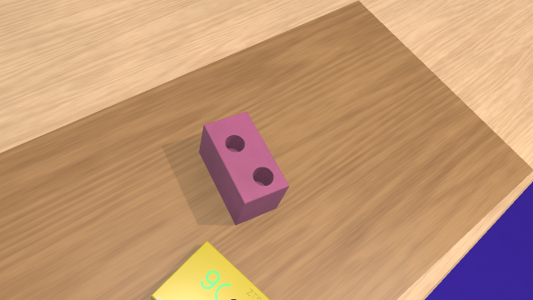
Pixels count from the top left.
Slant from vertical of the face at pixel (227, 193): 0 deg
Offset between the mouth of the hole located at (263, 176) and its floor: 2.4 cm
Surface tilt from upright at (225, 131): 90 deg
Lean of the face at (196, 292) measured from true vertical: 90 deg
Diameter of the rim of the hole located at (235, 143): 1.5 cm
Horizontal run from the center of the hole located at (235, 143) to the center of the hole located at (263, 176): 3.3 cm
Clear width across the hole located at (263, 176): 1.5 cm
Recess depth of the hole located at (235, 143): 2.0 cm
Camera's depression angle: 57 deg
